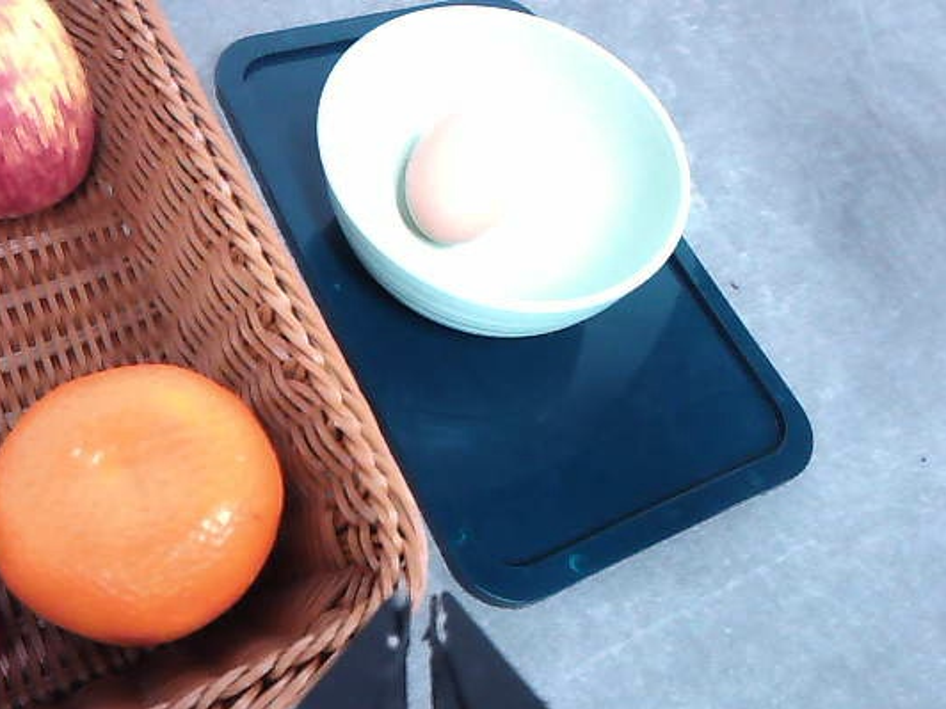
Planning a pinch grasp on the orange fruit seen at (134, 487): how wide is it? Tell me briefly. Answer: Around 7.3 cm, I'd say.
distance camera the orange fruit seen at (134, 487)
Answer in a sentence. Answer: The camera is 20.1 cm from the orange fruit seen at (134, 487).
what's the real distance the orange fruit seen at (134, 487) to the wicker basket seen at (162, 265)
Answer in a sentence. Answer: I'd say 11.2 cm.
the depth at the wicker basket seen at (162, 265)? Tell me briefly. Answer: Roughly 28.5 cm.
